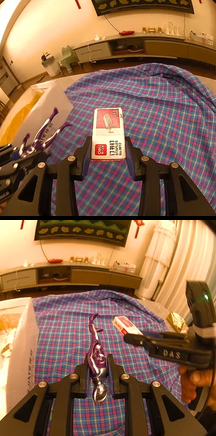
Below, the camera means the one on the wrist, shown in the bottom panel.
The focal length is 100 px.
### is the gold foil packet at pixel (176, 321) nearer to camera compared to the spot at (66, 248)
Yes.

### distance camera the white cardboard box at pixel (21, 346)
12.2 cm.

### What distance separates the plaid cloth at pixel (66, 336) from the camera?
28.1 cm.

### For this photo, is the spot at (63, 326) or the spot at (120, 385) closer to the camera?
The spot at (120, 385).

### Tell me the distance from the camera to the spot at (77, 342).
27.7 cm.

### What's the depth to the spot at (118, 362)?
26.1 cm.

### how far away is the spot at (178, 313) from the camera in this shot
144.4 cm.

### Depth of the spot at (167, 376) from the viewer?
23.9 cm.

